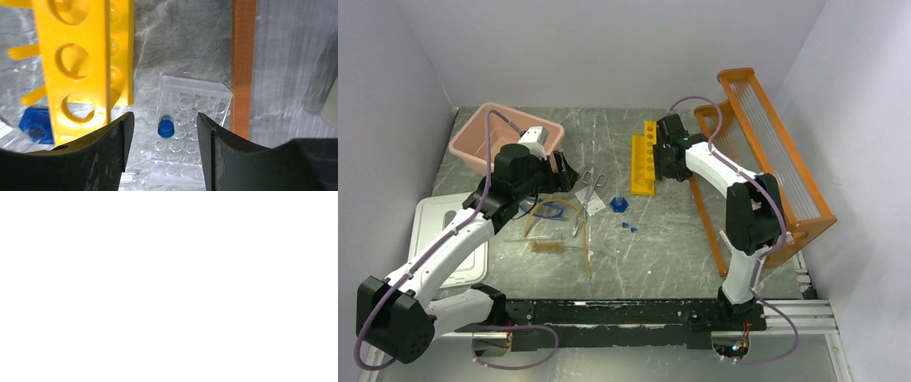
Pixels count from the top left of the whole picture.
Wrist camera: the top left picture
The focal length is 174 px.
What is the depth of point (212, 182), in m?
0.095
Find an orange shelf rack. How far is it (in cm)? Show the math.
Location: (243, 59)
Edge pixels: (231, 69), (252, 69)
Apparent span = 252 − 231 = 21 px
Actual span ≈ 2.2 cm
Depth = focal length × actual span ÷ apparent span = 174 × 2.2 ÷ 21 = 18.2 cm
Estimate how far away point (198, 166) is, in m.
0.257
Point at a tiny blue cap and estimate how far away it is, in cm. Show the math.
Location: (166, 126)
Edge pixels: (166, 114), (166, 138)
Apparent span = 138 − 114 = 24 px
Actual span ≈ 1.9 cm
Depth = focal length × actual span ÷ apparent span = 174 × 1.9 ÷ 24 = 13.8 cm
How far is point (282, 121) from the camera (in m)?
0.232
